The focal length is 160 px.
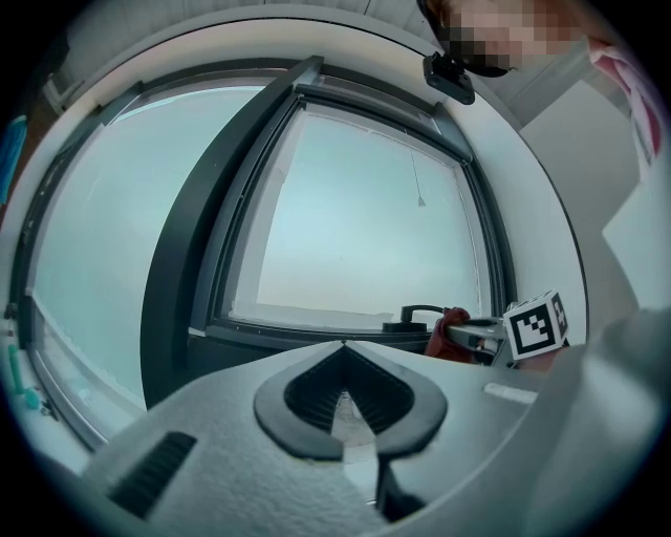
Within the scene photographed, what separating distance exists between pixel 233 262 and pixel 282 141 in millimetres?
393

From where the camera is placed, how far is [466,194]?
1.835 ft

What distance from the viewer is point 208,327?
0.202m

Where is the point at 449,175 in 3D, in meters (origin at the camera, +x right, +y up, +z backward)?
(0.524, 0.431, -0.599)

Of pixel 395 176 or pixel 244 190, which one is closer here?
pixel 244 190

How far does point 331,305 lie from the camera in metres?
0.341

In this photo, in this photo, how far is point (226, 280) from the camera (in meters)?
0.254

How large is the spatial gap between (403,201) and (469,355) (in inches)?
17.56

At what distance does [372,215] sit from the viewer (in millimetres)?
423

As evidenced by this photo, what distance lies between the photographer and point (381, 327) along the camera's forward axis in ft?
1.141

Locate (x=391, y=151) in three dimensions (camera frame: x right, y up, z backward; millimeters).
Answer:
(208, 452, -524)

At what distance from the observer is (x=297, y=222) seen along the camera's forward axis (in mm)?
366

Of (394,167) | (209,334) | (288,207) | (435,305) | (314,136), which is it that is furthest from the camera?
(394,167)

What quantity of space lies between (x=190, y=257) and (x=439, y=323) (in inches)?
17.46

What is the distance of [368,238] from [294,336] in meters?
0.288

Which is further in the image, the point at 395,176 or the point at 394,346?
the point at 395,176

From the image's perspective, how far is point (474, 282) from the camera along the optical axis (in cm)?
48.0

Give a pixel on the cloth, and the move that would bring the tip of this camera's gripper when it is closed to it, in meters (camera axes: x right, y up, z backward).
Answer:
(438, 342), offset (0.173, -0.084, -0.132)
